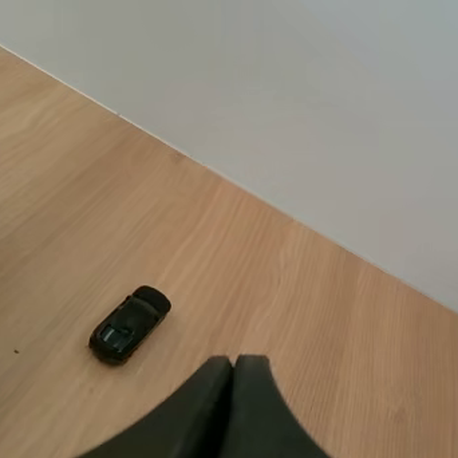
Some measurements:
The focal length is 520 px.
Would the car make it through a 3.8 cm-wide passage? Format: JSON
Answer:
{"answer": true}
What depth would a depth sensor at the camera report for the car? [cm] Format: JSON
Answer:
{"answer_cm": 33.0}
